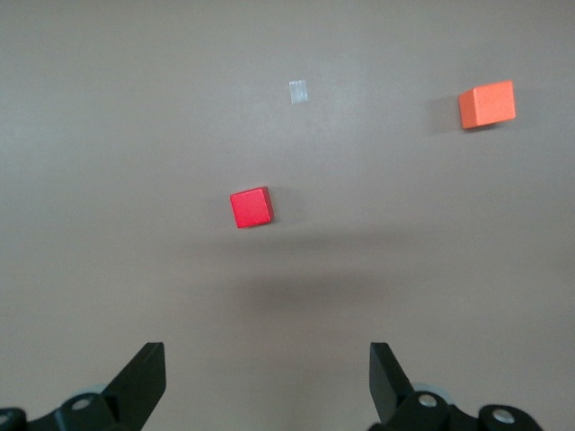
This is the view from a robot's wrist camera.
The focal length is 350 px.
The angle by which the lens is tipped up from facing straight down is 9 deg.
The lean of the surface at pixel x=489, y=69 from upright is 90 deg.
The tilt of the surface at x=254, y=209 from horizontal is 0 deg.
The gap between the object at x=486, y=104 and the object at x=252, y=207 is 28.6 centimetres.
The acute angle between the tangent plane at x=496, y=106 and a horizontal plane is 2 deg.
